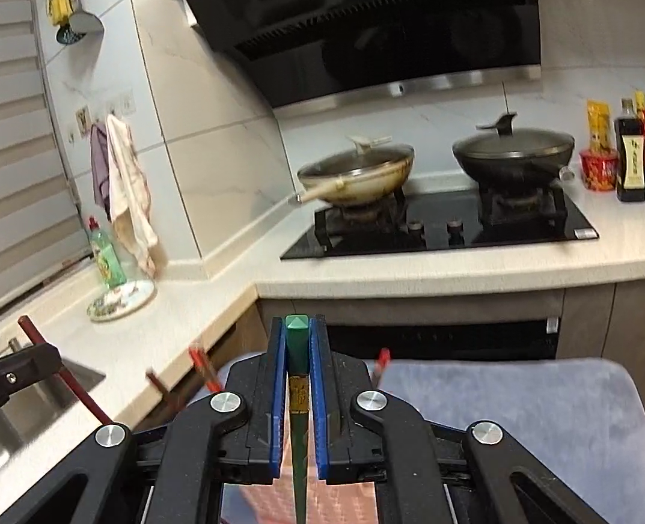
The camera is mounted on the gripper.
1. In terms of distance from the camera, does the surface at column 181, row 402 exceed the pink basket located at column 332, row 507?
yes
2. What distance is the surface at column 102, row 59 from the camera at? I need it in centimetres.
73 centimetres
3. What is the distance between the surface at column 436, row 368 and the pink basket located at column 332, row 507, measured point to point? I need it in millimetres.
303 millimetres
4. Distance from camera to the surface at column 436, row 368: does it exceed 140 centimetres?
no
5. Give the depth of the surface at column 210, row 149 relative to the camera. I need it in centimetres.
93 centimetres
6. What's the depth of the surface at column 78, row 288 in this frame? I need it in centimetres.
97 centimetres
